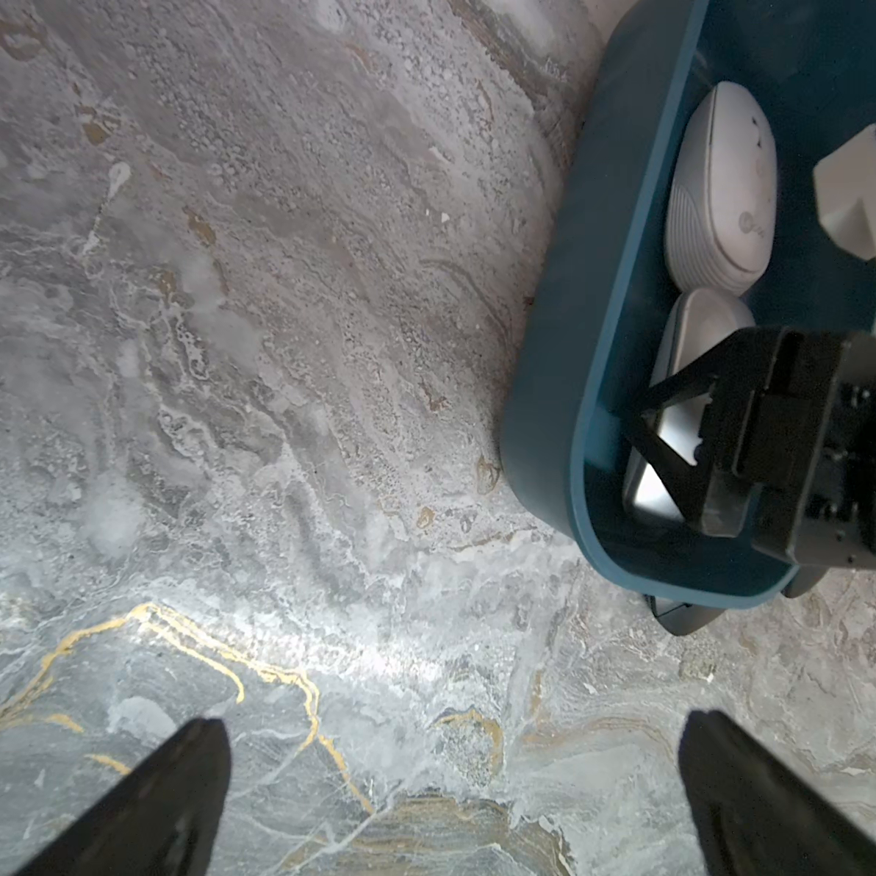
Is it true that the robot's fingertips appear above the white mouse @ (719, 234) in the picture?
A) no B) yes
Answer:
A
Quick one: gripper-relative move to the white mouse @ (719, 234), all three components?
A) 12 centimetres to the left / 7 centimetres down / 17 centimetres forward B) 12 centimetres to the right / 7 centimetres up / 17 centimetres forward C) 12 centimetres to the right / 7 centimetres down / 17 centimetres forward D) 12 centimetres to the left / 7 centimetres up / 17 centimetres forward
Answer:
B
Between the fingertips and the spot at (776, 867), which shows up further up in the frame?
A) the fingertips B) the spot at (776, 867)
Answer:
A
